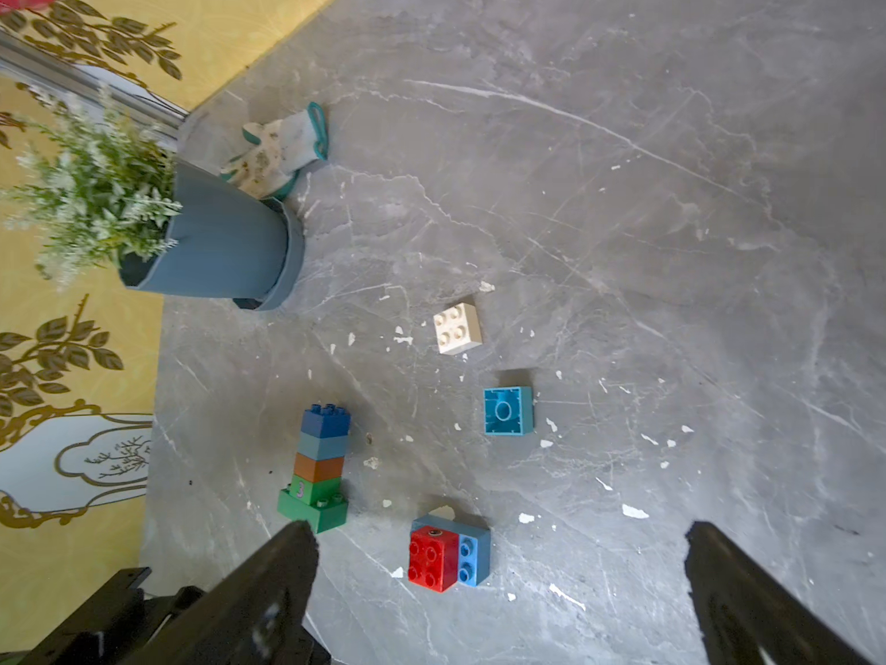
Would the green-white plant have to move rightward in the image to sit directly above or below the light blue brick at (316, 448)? Yes
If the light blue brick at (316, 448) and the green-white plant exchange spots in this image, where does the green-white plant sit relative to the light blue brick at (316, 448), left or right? Right
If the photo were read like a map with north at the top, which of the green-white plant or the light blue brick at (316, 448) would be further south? The light blue brick
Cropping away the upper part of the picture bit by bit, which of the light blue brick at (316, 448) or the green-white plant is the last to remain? The light blue brick
